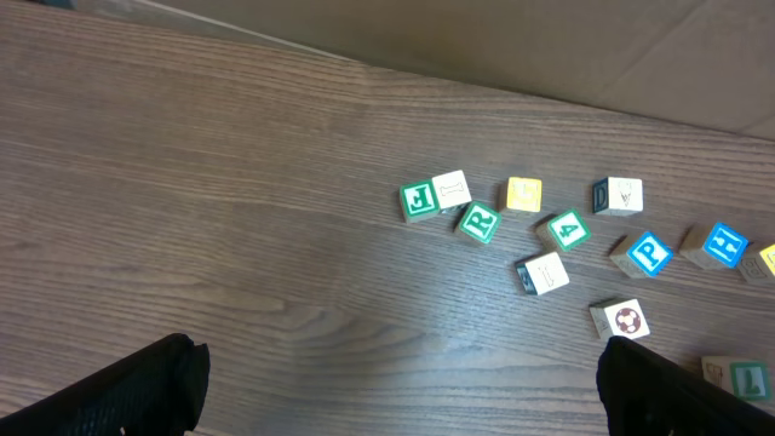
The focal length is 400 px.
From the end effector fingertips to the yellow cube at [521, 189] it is 293 mm.
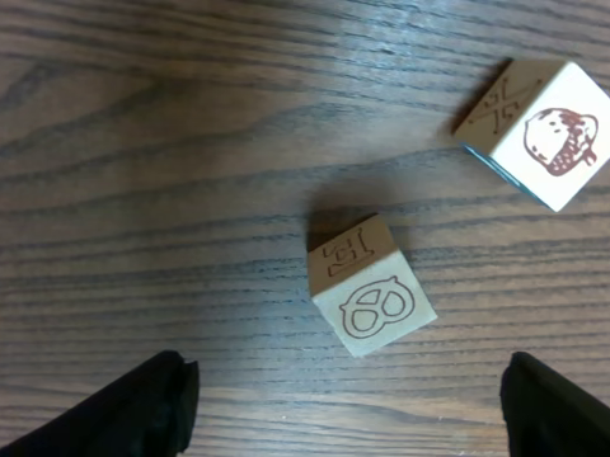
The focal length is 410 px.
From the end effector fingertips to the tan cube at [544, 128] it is 84 mm.
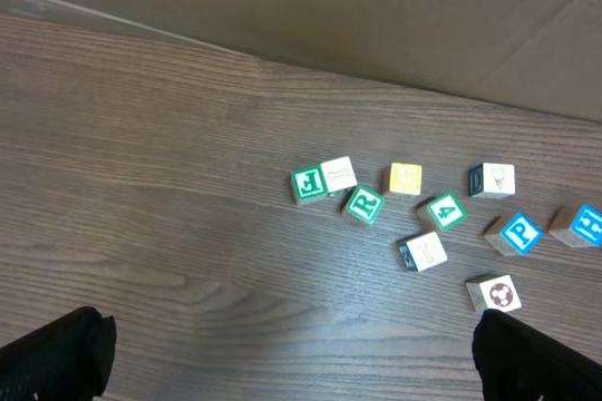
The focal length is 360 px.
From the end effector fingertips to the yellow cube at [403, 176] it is 293 mm.
